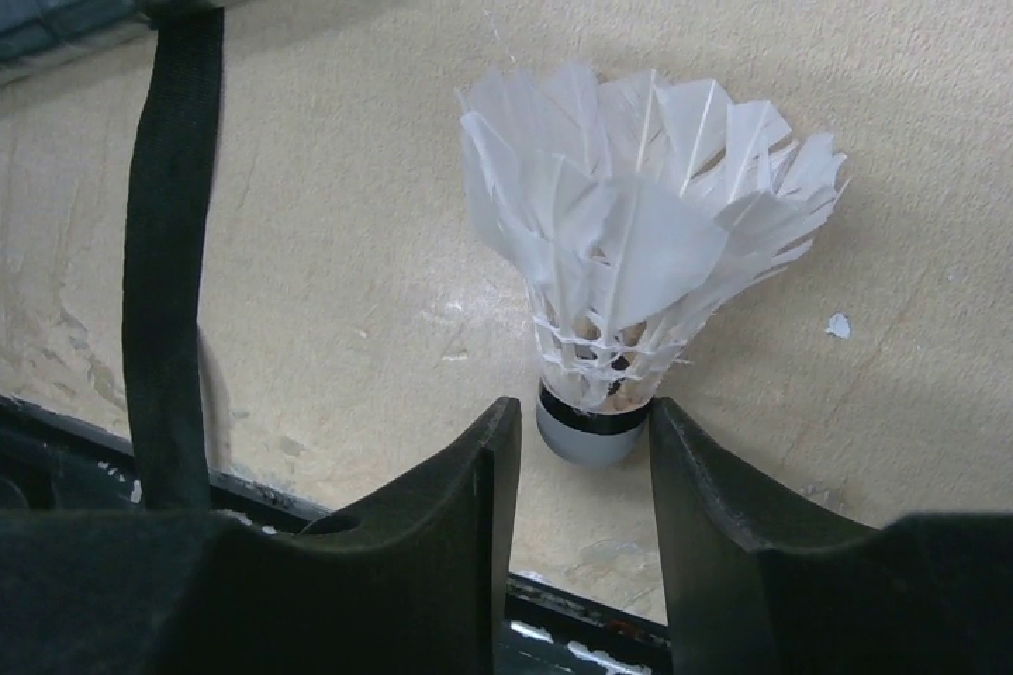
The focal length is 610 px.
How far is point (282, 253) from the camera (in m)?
0.170
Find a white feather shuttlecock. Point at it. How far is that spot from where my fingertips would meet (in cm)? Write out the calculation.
Where the fingertips would meet: at (584, 410), depth ≈ 15.0 cm
White feather shuttlecock: at (647, 203), depth ≈ 10.4 cm
Ahead = object depth - fingertip depth = 10.4 - 15.0 = -4.6 cm
Right of the fingertips ≈ 1.1 cm
Down from the fingertips ≈ -4.0 cm
Distance = √(ahead² + right² + down²) = √((-4.6)² + 1.1² + (-4.0)²) = 6.2 cm
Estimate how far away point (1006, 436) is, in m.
0.135
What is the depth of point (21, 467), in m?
0.219
